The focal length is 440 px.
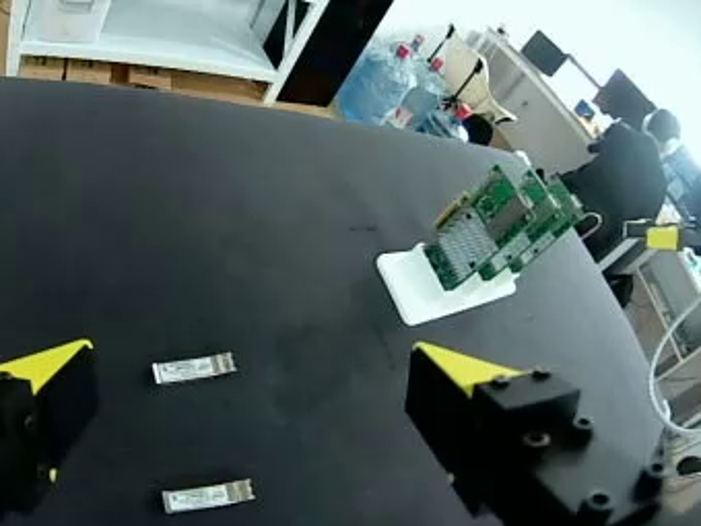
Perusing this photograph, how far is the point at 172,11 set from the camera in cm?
158.8

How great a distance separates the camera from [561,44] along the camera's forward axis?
9.506 feet

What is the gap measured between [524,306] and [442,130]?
143.8 cm

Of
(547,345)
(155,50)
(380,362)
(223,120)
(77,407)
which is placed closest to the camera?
(77,407)

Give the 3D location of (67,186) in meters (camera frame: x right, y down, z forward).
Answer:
(-0.224, -0.056, 0.287)

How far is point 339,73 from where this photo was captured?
1.952 metres

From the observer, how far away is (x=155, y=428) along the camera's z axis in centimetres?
24.1

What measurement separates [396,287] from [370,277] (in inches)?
1.17

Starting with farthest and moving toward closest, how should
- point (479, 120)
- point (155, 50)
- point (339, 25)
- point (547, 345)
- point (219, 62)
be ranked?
point (479, 120) → point (339, 25) → point (219, 62) → point (155, 50) → point (547, 345)

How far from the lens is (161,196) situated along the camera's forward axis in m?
0.340

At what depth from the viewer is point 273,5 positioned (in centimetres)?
175.9

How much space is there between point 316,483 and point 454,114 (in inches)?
73.50

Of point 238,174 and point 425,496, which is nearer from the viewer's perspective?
point 425,496

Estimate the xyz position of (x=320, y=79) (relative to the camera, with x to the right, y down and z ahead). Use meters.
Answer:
(-0.121, -0.869, 1.936)

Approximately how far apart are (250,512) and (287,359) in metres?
0.122

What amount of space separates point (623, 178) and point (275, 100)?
178.6 centimetres

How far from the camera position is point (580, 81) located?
9.335 ft

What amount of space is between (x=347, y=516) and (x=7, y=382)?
27.8cm

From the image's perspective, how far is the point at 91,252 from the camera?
10.82 inches

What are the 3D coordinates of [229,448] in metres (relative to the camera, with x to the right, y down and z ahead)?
(-0.073, 0.126, 0.262)

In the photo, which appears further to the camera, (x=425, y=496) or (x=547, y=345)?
(x=547, y=345)

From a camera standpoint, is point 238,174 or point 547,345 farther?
point 547,345

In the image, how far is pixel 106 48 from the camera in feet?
4.015
